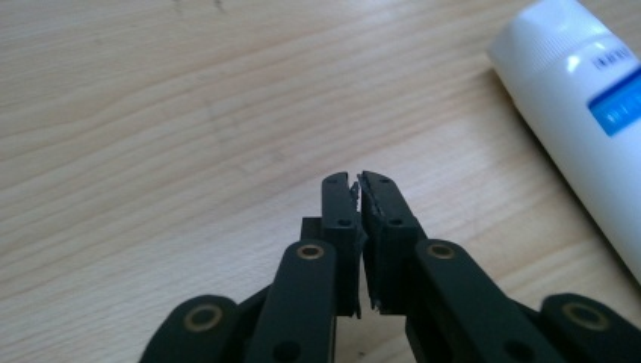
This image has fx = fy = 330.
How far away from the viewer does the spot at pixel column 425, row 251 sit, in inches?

3 inches.

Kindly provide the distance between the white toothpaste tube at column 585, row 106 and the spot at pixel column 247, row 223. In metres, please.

approx 0.13 metres

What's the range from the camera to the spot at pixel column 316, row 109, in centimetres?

Roughly 15 centimetres.

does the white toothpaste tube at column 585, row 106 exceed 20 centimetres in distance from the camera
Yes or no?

No

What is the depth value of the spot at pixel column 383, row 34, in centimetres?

I'd say 17 centimetres.

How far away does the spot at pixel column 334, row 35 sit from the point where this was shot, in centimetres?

It's about 17 centimetres away.

